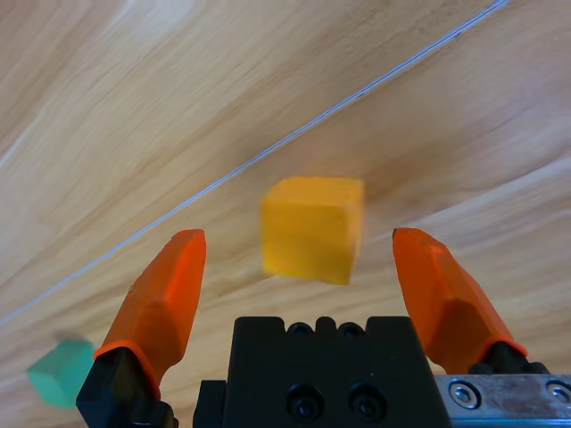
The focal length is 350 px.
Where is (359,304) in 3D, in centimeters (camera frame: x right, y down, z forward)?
(4.3, 4.9, 20.4)

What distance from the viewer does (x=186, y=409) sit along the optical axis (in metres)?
0.317

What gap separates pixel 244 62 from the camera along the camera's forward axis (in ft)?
0.553

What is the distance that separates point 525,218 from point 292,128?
0.376ft

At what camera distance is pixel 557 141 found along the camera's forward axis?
139 mm

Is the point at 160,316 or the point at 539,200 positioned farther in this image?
the point at 539,200

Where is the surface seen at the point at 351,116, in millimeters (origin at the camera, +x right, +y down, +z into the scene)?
(30, -49, 162)

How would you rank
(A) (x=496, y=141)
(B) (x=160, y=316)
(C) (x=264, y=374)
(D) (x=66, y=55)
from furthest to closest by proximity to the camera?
(D) (x=66, y=55), (A) (x=496, y=141), (B) (x=160, y=316), (C) (x=264, y=374)

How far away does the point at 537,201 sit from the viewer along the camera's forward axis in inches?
5.91

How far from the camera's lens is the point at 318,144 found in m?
0.173

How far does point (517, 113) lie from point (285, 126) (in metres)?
0.100

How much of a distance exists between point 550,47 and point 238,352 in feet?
0.497

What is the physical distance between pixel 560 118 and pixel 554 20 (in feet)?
0.115

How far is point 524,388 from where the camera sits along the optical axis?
0.074 m

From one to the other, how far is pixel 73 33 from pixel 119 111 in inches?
1.85

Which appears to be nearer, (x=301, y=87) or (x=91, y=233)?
(x=301, y=87)

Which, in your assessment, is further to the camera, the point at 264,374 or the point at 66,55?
the point at 66,55

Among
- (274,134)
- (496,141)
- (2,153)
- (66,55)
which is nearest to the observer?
(496,141)

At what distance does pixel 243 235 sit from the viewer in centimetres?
21.3

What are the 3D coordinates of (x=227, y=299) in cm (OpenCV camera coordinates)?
(-3.9, 5.3, 24.0)

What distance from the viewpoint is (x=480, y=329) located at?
93 millimetres

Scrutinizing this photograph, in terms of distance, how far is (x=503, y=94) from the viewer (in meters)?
0.138
